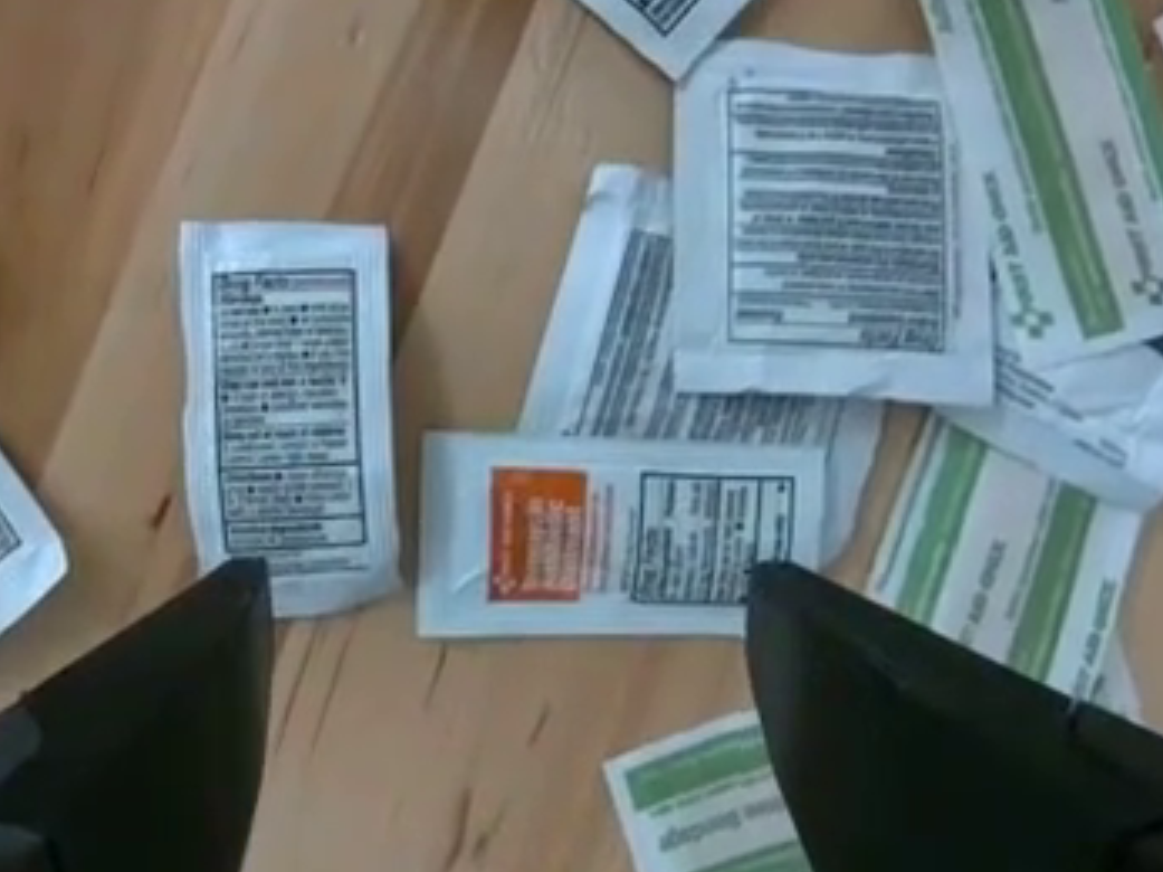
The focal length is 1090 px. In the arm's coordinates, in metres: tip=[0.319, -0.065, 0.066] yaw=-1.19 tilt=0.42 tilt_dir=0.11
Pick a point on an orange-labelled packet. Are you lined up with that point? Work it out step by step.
Orange-labelled packet: pixel (621, 534)
Where the gripper would land: (446, 583)
Gap right in the picture ≈ 0.028 m
Gap up in the picture ≈ 0.007 m
Picture right, in the arm's axes = (cos(yaw), sin(yaw)) = (cos(-1.19), sin(-1.19)) = (0.372, -0.928)
Picture up, in the arm's axes = (-sin(yaw), cos(yaw)) = (0.928, 0.372)
Move = gap right × picture right + gap up × picture up = 0.028 × (0.372, -0.928) + 0.007 × (0.928, 0.372) = (0.017, -0.023) m
New position = tip + move = (0.319, -0.065) + (0.017, -0.023) = (0.336, -0.088) m
Length of the move = √(0.017² + (-0.023)²) = 0.029 m
Lined up (within 0.02 m)? 0.029 ≥ 0.02, so no
